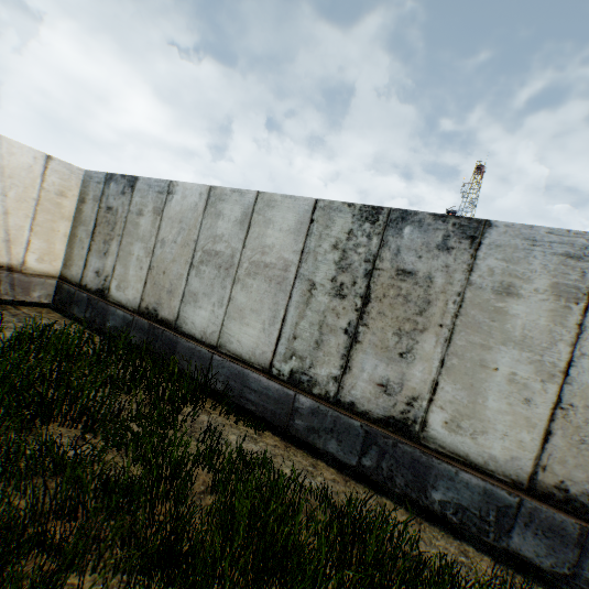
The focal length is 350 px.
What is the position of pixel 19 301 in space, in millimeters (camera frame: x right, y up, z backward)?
(-7277, -188, -9403)

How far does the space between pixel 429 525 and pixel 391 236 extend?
3.74m

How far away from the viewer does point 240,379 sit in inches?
235

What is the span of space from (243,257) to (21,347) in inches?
152

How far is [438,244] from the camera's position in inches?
182

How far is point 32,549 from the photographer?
2465mm

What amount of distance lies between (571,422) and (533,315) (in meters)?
1.19

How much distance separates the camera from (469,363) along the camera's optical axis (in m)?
4.26

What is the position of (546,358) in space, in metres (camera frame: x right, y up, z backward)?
(2.82, -0.72, -3.88)

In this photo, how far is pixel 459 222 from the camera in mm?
4526

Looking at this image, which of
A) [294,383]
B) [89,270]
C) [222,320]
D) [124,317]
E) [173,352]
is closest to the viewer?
[294,383]

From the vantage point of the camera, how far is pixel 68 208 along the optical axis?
930 cm

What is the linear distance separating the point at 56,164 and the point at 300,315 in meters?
7.65

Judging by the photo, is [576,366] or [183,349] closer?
[576,366]

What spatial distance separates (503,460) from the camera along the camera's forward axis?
3.96 metres

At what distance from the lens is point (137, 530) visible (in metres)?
2.68

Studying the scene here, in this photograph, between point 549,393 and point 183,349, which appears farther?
point 183,349

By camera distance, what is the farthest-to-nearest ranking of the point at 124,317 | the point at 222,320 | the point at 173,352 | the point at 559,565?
the point at 124,317 > the point at 173,352 > the point at 222,320 > the point at 559,565

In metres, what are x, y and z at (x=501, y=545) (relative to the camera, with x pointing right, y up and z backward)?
(2.32, -2.82, -3.83)

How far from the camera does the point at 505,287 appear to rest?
4168 mm

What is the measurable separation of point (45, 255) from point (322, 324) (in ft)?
25.8

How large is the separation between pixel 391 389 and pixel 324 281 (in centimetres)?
185
